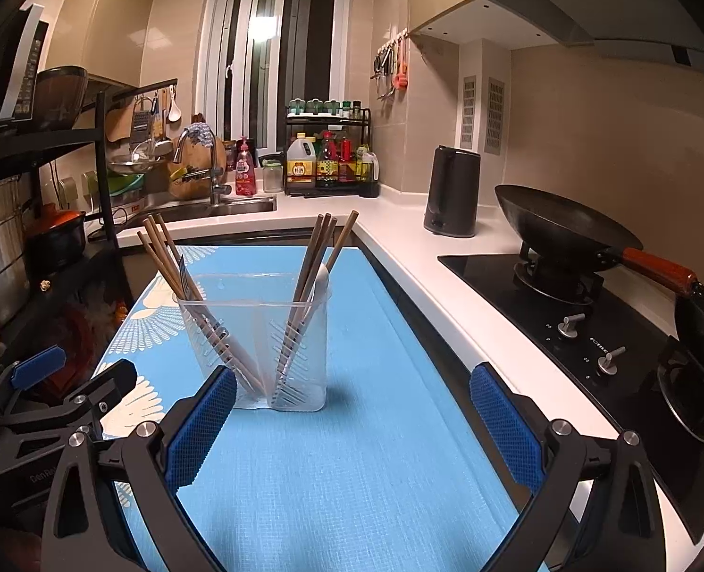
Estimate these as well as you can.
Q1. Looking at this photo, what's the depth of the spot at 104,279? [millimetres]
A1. 738 mm or so.

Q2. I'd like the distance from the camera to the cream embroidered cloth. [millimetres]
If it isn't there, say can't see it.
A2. can't see it

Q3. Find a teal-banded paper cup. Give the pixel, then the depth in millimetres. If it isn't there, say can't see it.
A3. can't see it

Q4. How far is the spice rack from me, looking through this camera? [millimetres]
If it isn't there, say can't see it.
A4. 1198 mm.

